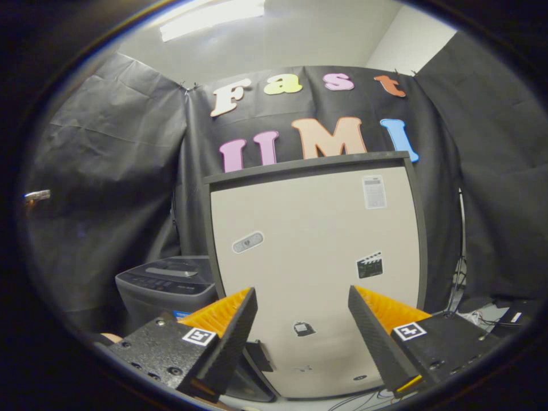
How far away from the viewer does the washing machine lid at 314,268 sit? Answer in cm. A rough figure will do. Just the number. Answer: 27
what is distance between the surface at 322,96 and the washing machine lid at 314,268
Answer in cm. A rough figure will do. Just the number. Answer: 102
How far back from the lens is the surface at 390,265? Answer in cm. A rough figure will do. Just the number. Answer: 24
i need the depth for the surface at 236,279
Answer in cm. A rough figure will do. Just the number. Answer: 29
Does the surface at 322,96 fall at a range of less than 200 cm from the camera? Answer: Yes.
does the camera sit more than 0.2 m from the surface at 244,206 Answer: Yes.
